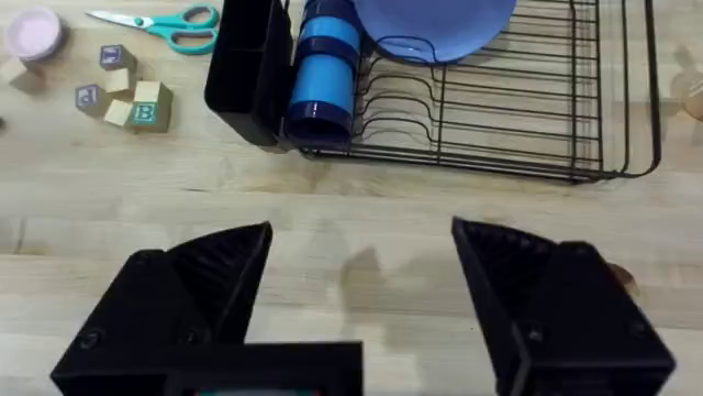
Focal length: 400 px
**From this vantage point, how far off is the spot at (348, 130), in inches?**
17.5 inches

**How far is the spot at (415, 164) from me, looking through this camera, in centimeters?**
50.4 centimeters

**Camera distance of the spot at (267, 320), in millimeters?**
465 millimeters

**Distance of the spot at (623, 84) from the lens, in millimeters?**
520 millimeters

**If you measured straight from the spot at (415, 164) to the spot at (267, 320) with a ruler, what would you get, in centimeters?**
25.8 centimeters

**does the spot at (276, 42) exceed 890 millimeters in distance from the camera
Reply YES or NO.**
NO

